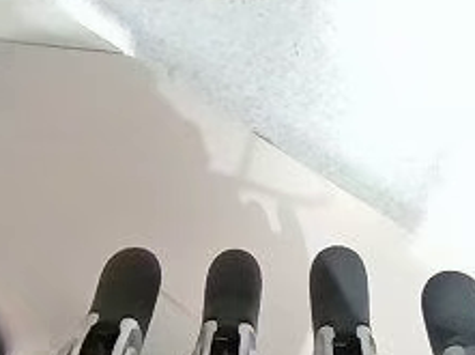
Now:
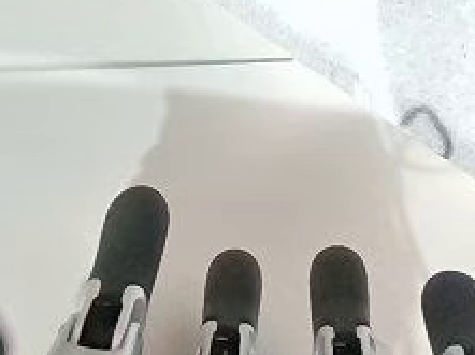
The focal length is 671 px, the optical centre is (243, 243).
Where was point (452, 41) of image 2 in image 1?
[286, 41]
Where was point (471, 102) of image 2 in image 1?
[309, 100]
